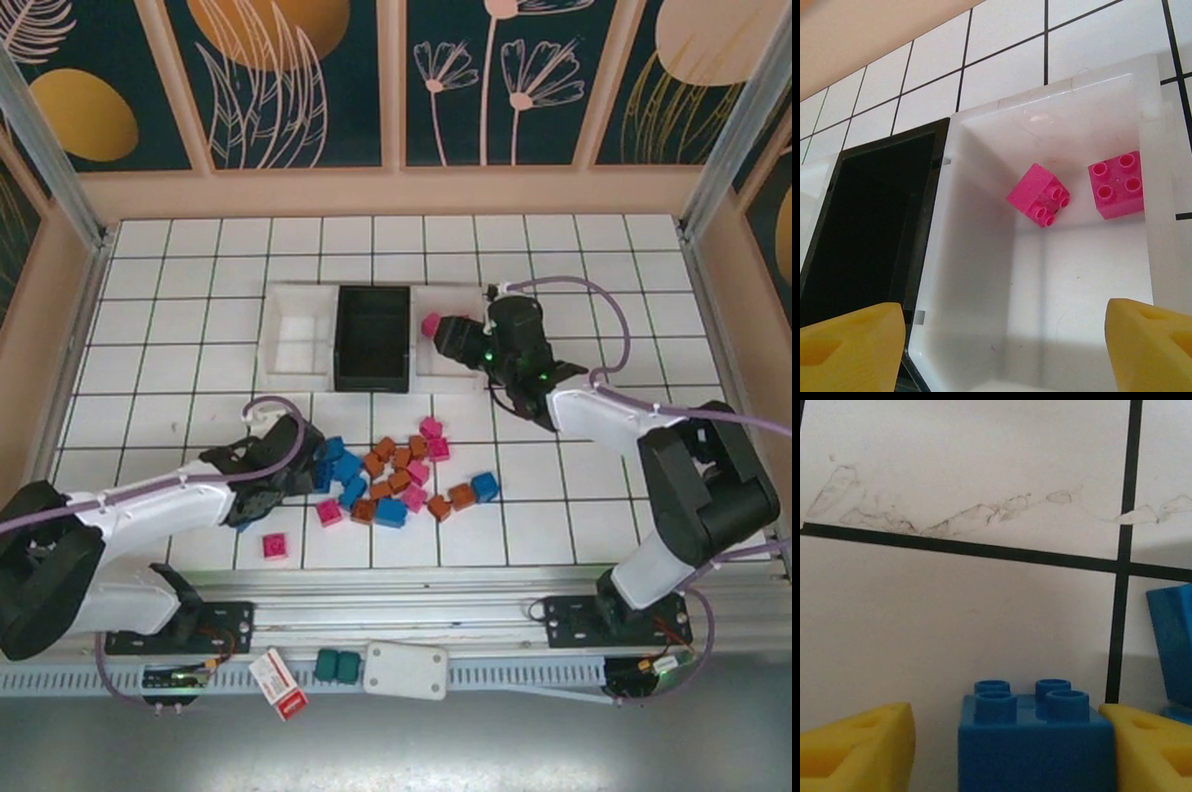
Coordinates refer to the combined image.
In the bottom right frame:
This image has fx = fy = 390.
### How far apart sideways are the gripper tips and the blue lego seen at (1034, 761), and in what direction?
Right by 6 millimetres.

